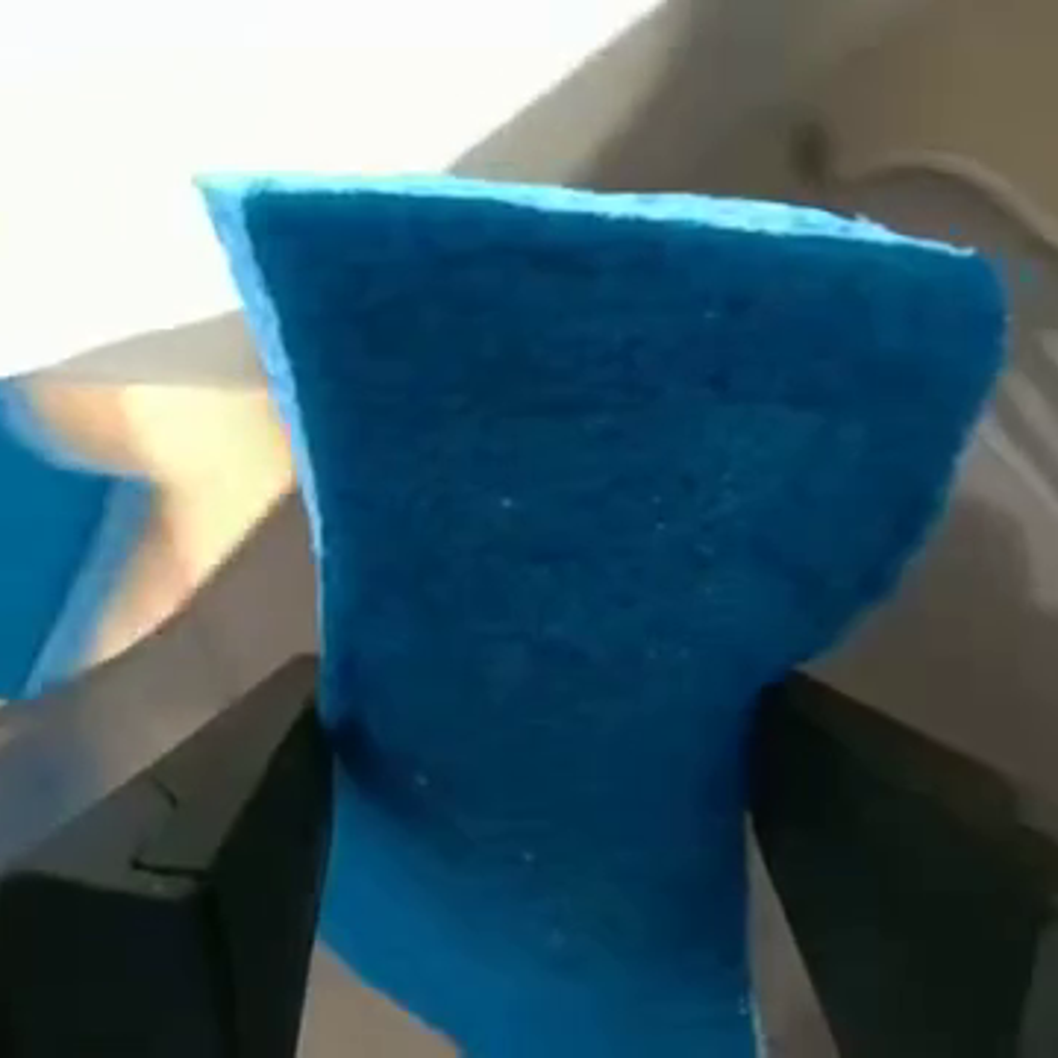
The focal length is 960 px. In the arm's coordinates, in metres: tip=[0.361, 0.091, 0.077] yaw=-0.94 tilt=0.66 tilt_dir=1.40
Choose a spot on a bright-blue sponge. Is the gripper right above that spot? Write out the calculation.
Bright-blue sponge: at (618, 530)
Spot straight below the gripper: (553, 700)
Offset right in the picture ~ 0.017 m
Offset up in the picture ~ 0.016 m
Picture right, in the arm's axes = (cos(yaw), sin(yaw)) = (cos(-0.94), sin(-0.94)) = (0.590, -0.808)
Picture up, in the arm's axes = (-sin(yaw), cos(yaw)) = (0.808, 0.590)
Move = offset right * picture right + offset up * picture up = 0.017 * (0.590, -0.808) + 0.016 * (0.808, 0.590) = (0.023, -0.004) m
Goal = tip + move = (0.361, 0.091) + (0.023, -0.004) = (0.384, 0.087) m
Distance to move = sqrt(0.023**2 + (-0.004)**2) = 0.023 m
Lined up (within 0.02 m)? 0.023 >= 0.02, so no
